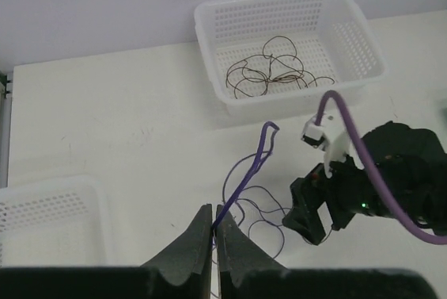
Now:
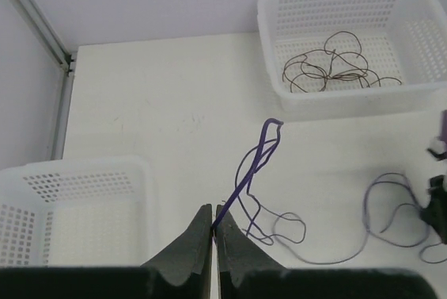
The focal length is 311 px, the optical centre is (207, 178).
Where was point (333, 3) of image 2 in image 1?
[266, 10]
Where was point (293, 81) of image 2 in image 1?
[236, 86]
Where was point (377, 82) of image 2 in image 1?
[314, 81]
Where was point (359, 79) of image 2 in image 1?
[297, 80]
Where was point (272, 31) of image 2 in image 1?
[212, 40]
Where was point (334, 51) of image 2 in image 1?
[271, 55]
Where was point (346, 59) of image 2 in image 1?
[283, 62]
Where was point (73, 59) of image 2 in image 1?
[10, 80]
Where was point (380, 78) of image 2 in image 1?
[316, 78]
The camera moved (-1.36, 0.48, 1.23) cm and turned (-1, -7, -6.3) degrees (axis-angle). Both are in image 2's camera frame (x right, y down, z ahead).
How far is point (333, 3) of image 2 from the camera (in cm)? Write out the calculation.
In image 1: (266, 10)
Lens distortion: too large to triangulate
Depth ≈ 63.6 cm
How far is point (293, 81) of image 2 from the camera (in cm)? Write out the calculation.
In image 1: (236, 86)
Lens distortion: small
Without the rotation = (236, 86) rotated by (1, 7, 6.3) degrees = (286, 84)
Shift in x = 286 − 293 = -7 px, too small to triangulate
Depth ≈ 64.9 cm
